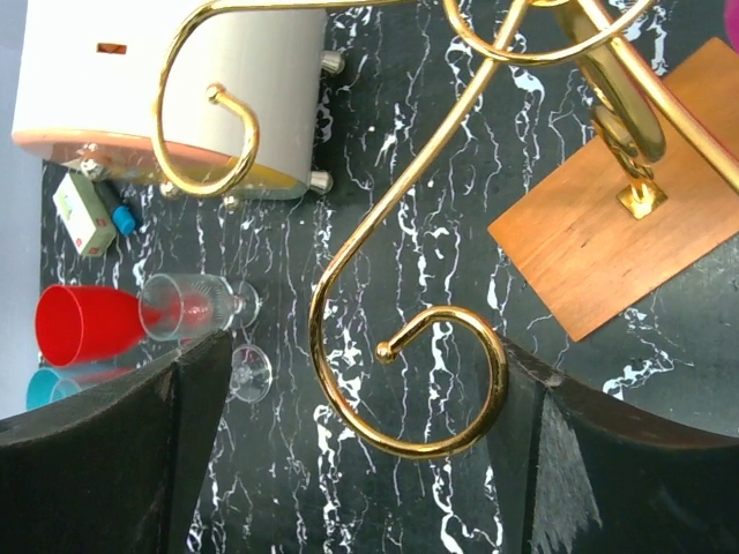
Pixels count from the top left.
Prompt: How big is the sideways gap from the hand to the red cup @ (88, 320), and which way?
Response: 26.8 centimeters to the left to line up with the red cup @ (88, 320).

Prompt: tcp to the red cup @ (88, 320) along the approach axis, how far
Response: It's 20.2 centimeters.

